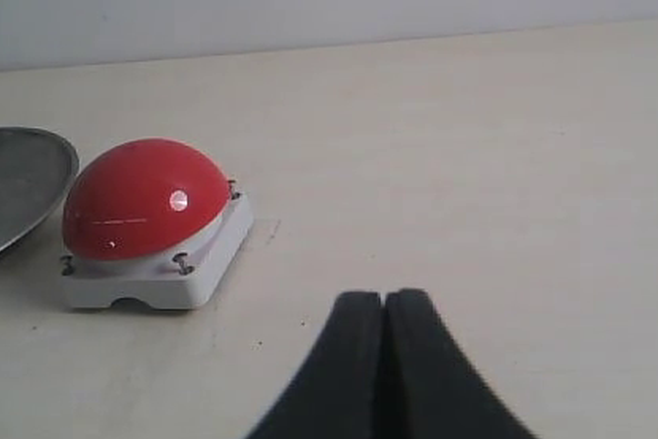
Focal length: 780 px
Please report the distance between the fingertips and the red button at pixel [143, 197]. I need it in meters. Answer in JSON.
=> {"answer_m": 0.318}
